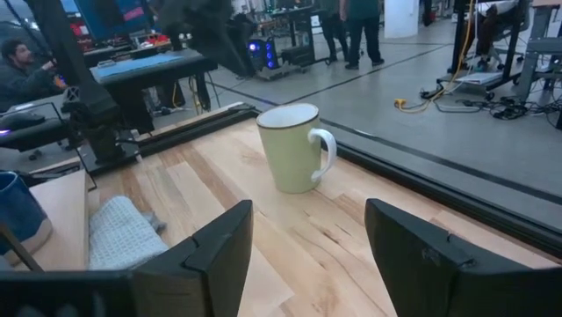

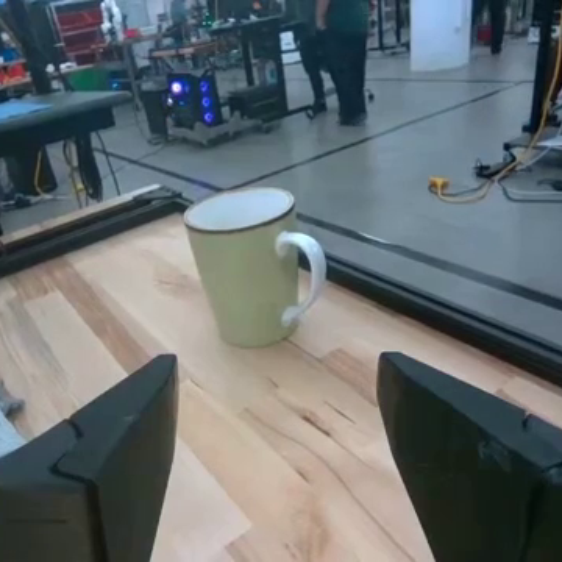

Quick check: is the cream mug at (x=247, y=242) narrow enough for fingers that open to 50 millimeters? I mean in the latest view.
No.
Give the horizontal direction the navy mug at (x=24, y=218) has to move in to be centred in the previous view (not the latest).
Right.
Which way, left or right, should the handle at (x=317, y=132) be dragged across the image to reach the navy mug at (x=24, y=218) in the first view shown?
Left.
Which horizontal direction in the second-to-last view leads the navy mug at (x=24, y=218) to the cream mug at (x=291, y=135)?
Right.
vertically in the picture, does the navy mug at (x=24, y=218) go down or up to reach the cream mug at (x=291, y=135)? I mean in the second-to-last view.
Up.
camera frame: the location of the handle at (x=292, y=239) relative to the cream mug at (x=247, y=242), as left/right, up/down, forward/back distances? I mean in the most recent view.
Right 35 millimeters, up 3 millimeters and forward 3 millimeters.
